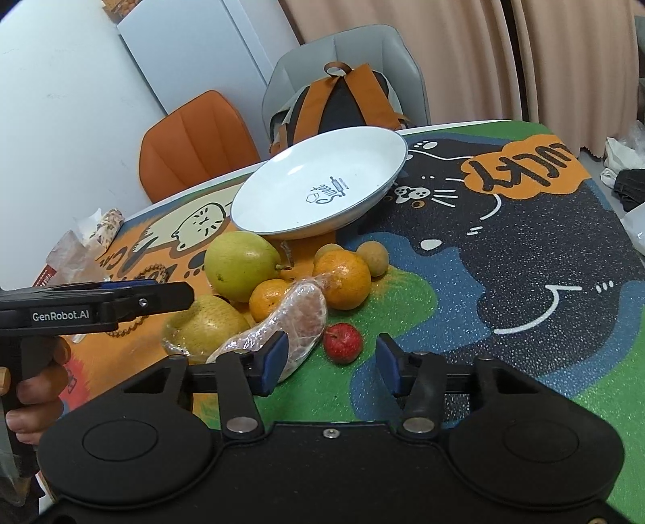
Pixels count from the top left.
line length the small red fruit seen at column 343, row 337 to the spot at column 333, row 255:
2.3 inches
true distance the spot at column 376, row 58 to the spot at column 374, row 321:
27.6 inches
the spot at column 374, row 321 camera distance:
8.3 inches
